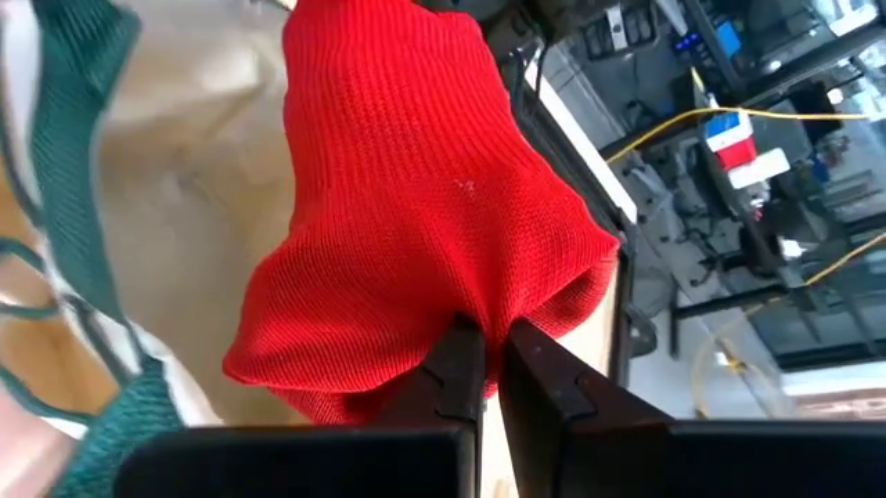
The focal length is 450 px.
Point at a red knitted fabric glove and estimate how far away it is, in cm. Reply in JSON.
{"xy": [440, 227], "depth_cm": 11.0}
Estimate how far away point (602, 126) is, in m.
3.502
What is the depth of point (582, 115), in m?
3.268
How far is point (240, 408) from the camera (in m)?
0.240
